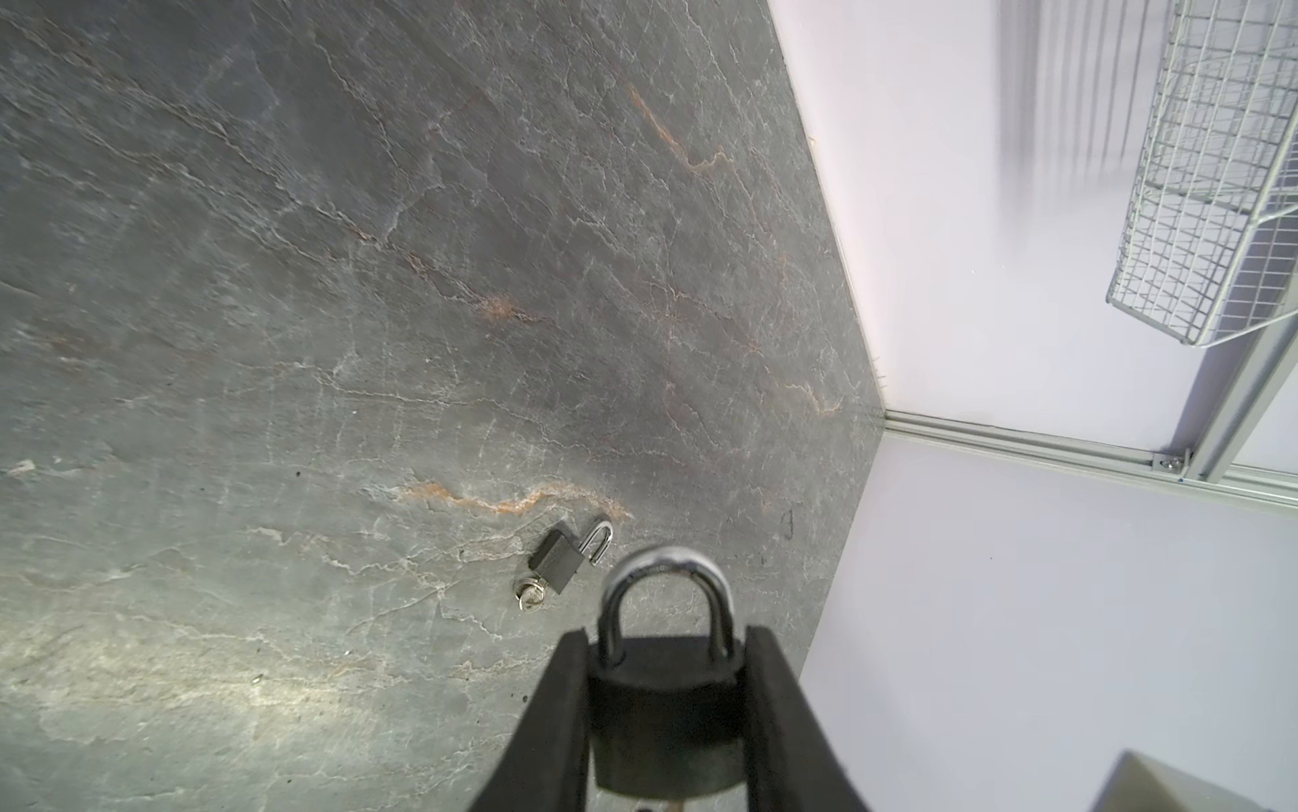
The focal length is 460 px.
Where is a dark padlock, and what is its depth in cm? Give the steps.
Position in the image: (664, 683)
Endpoints: (589, 673), (739, 672)
Span in pixels = √((739 - 589)² + (673 - 672)²) = 150 px
Real span ≈ 2.7 cm
Distance = focal length · real span / span in pixels = 460 · 2.7 / 150 = 8.3 cm
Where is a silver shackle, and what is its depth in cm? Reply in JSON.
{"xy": [656, 559], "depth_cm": 8.6}
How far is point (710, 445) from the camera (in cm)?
43.0
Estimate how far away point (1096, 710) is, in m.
0.571
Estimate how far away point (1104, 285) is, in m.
0.502
